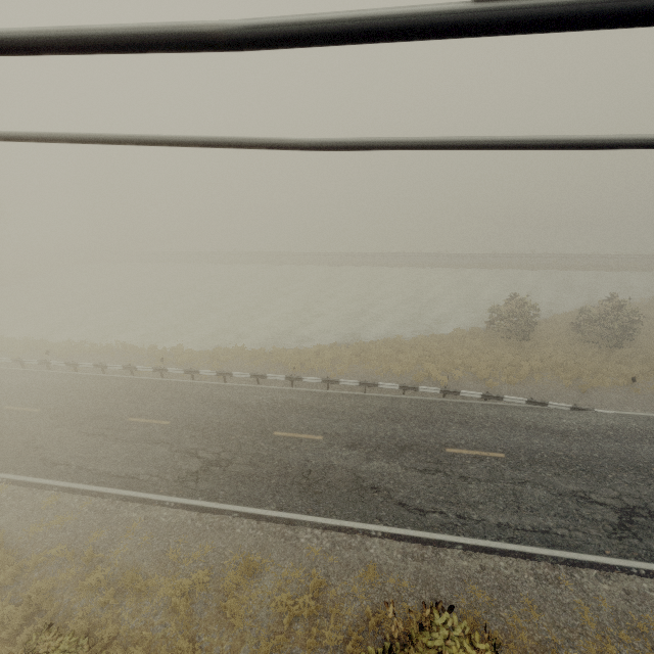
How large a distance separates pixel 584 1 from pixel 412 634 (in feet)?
26.9

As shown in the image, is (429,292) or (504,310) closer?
(504,310)

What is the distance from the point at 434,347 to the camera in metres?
21.6

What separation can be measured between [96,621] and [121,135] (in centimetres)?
1228

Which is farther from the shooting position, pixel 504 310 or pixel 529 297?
pixel 529 297

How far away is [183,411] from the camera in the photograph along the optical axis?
53.6 ft

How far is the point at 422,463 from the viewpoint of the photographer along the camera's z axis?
12875mm

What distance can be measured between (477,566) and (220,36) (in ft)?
41.8

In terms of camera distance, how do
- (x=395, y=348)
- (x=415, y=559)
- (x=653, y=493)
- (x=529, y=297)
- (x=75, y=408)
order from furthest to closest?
(x=529, y=297)
(x=395, y=348)
(x=75, y=408)
(x=653, y=493)
(x=415, y=559)

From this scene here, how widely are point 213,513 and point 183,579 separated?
235 cm

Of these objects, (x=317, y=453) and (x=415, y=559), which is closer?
(x=415, y=559)

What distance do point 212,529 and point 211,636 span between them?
293 centimetres

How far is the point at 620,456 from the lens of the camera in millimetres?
12844

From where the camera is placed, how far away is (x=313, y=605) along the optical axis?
353 inches

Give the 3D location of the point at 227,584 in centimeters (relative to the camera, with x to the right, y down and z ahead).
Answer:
(-283, 729, 927)

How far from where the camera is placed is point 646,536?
10.1 metres

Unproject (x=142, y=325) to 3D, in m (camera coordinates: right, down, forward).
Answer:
(-16.25, -0.14, 28.81)

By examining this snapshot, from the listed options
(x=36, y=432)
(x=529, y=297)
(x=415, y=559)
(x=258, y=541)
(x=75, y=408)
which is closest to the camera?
(x=415, y=559)

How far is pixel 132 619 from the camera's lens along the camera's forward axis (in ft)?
29.0
